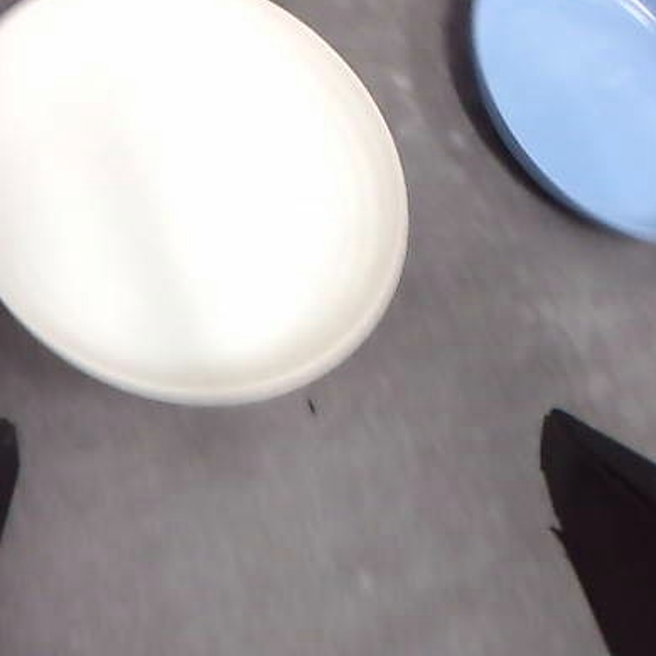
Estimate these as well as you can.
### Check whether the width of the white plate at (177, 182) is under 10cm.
no

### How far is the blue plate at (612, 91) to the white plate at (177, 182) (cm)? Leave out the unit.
29.6

